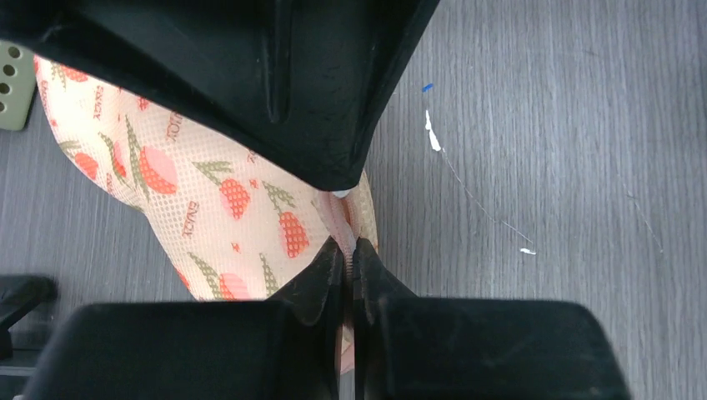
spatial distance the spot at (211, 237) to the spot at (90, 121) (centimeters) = 10.0
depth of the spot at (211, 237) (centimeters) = 19.0
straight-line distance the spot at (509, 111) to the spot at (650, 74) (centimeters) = 7.6
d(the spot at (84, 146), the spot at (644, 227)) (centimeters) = 31.6
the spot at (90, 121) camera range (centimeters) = 20.3
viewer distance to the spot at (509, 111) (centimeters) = 21.3
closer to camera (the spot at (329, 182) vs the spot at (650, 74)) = spot at (329, 182)
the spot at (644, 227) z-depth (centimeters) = 19.1
